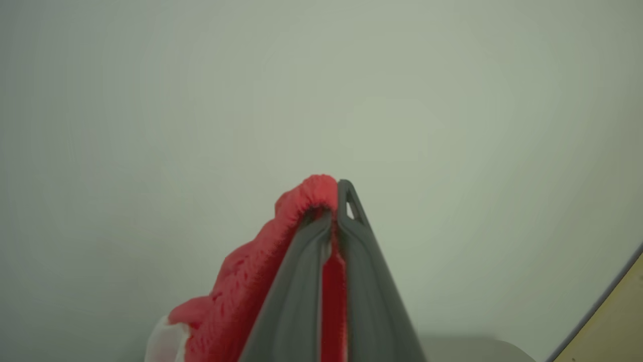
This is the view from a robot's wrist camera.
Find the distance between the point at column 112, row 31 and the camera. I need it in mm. It's 293 millimetres away.
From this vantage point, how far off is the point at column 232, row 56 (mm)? Somewhere near 325 millimetres.
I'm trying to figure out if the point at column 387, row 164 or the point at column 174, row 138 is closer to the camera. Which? The point at column 174, row 138 is closer.
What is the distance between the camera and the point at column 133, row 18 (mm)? 292 millimetres.
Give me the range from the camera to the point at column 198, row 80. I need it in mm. It's about 324 millimetres away.
